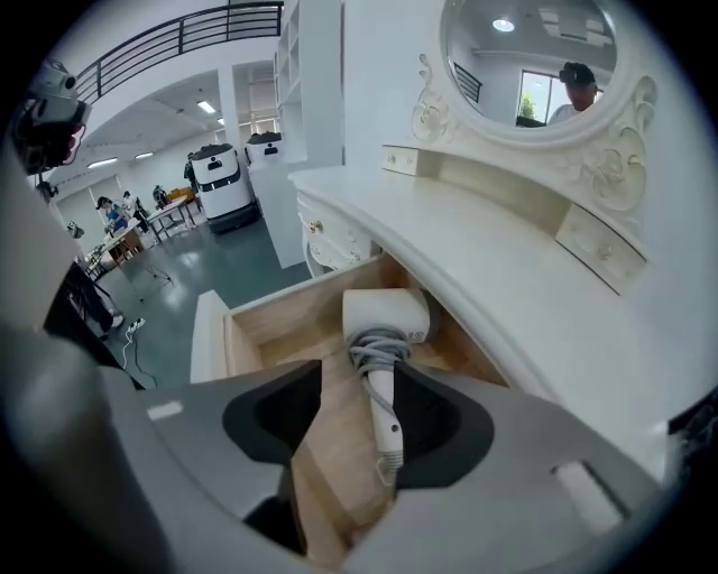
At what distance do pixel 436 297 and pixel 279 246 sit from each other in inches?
51.00

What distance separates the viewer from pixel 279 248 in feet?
4.003

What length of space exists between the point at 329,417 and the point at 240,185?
2586mm

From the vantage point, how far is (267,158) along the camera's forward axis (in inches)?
67.60

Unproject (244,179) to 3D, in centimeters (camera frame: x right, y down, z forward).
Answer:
(-151.9, -135.7, 176.3)

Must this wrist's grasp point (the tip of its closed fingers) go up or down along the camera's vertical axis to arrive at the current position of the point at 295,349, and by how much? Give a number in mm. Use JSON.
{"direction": "down", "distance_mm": 40}

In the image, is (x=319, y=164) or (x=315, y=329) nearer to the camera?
(x=315, y=329)

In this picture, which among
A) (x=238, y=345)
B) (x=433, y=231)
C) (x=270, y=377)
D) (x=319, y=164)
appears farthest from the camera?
(x=319, y=164)

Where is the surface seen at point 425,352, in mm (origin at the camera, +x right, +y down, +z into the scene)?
(93, 98, 222)

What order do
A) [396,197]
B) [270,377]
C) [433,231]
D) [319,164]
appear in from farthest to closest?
1. [319,164]
2. [396,197]
3. [433,231]
4. [270,377]

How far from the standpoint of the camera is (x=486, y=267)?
0.150 meters

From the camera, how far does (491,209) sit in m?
0.285

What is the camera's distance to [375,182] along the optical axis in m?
0.378

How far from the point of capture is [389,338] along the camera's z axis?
7.11 inches

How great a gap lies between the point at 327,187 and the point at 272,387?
39.1 cm

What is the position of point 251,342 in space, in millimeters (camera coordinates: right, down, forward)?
(-144, 79, 197)

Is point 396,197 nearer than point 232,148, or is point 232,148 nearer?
point 396,197

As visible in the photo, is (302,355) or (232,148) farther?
(232,148)

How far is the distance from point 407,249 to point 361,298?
7.8 cm

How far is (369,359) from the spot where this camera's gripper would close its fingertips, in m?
0.069

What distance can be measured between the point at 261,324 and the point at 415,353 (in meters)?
0.211

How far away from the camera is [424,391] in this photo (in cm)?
6.3

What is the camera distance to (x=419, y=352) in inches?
8.76

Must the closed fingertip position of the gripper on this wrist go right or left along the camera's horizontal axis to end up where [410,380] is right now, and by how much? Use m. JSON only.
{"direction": "right", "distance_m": 0.031}

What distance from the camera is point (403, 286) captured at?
30.3 centimetres

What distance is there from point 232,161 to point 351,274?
8.194ft

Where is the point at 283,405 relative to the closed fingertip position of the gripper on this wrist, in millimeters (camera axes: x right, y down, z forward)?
(-25, -2, -49)
